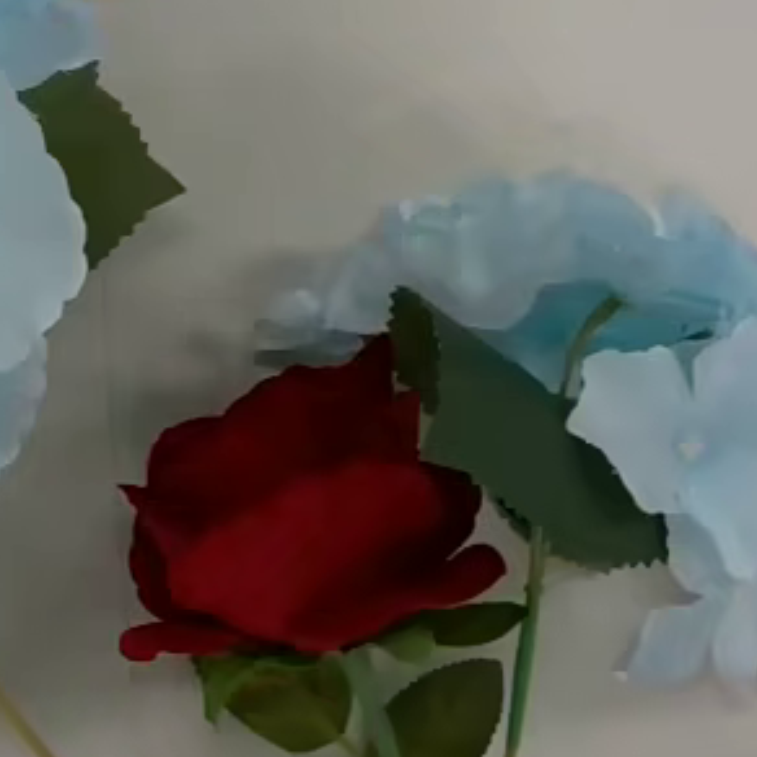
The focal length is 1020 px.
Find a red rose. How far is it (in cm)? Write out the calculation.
Location: (304, 522)
Opposite edges: (236, 400), (331, 652)
Size in the image = √((331 - 236)² + (652 - 400)²) = 269 px
Actual size ≈ 6.0 cm
Depth = focal length × actual size / size in the image = 1020 × 6.0 / 269 = 22.8 cm
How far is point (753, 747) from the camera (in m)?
0.358
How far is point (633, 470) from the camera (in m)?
0.214
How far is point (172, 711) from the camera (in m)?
0.264
